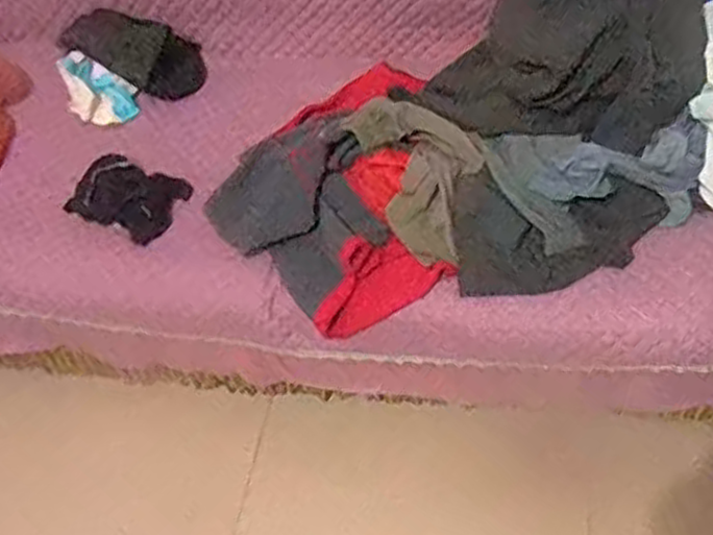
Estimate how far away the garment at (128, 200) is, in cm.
133.0
